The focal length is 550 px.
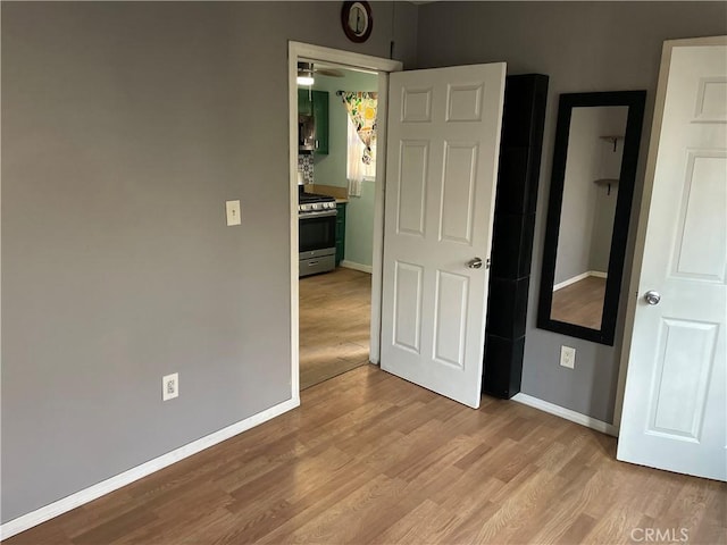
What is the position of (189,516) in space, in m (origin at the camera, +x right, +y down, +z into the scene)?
(-0.71, 1.00, 2.26)

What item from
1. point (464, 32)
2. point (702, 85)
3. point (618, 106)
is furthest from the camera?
point (464, 32)

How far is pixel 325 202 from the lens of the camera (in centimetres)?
595

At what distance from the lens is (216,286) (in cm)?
264

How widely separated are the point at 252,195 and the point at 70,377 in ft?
3.70

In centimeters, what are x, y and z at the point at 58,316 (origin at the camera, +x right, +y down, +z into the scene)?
(-117, 17, 212)

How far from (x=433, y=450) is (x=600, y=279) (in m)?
1.22

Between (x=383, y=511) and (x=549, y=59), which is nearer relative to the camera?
(x=383, y=511)

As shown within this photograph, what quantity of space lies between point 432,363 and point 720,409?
58.7 inches

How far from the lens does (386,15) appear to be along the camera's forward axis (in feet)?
10.5

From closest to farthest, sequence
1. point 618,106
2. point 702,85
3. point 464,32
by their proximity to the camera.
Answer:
point 702,85, point 618,106, point 464,32

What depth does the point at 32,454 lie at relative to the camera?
214 cm

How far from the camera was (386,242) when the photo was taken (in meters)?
3.52

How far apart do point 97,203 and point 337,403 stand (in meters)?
1.75

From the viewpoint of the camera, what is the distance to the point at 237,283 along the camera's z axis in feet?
8.97

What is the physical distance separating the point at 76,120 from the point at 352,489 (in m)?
1.88

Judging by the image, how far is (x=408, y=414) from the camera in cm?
312

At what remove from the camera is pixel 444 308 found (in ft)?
10.7

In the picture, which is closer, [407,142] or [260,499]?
[260,499]

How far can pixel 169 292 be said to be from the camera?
246 centimetres

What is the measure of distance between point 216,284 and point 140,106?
2.84 ft

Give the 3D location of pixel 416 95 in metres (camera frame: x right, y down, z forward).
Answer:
(0.30, -1.01, 3.15)
